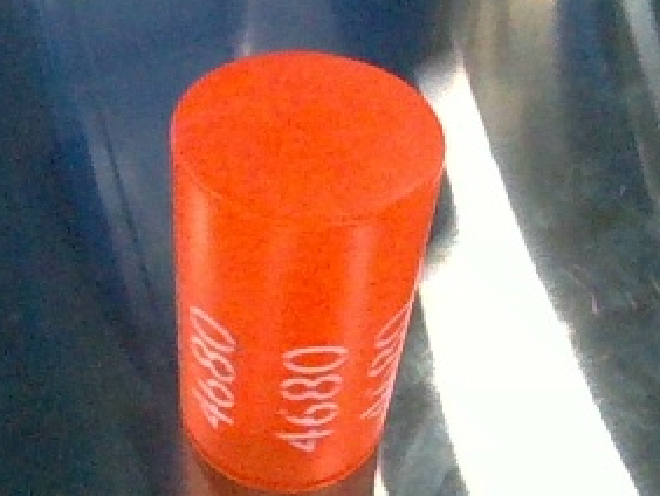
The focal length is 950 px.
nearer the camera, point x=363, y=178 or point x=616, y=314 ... point x=363, y=178
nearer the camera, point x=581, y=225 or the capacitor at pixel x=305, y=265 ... the capacitor at pixel x=305, y=265
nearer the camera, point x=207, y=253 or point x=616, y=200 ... point x=207, y=253
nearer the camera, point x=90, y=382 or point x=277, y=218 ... point x=277, y=218
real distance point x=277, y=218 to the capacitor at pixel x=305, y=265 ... 0.010 metres
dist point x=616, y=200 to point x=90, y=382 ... 0.166 metres
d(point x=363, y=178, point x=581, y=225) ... 0.145 metres
